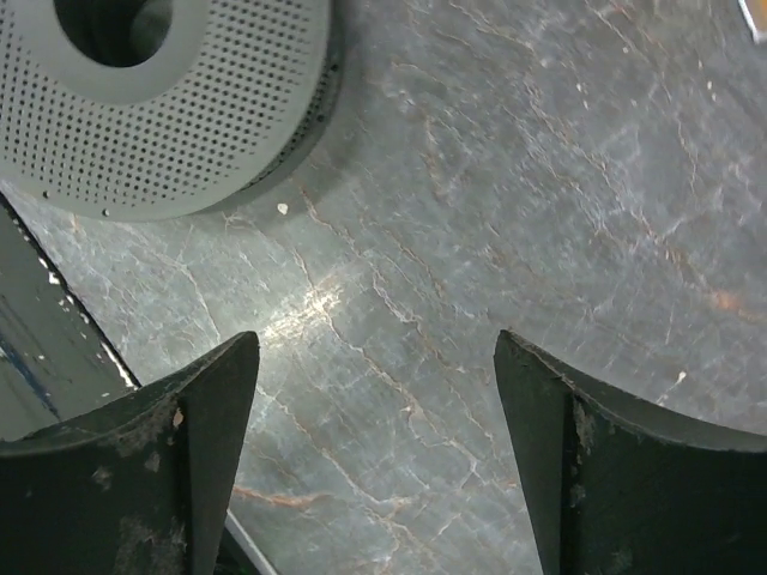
Does the TCP fall short of the perforated spool at pixel (115, 150) after 90 mm along its heading? Yes or no? Yes
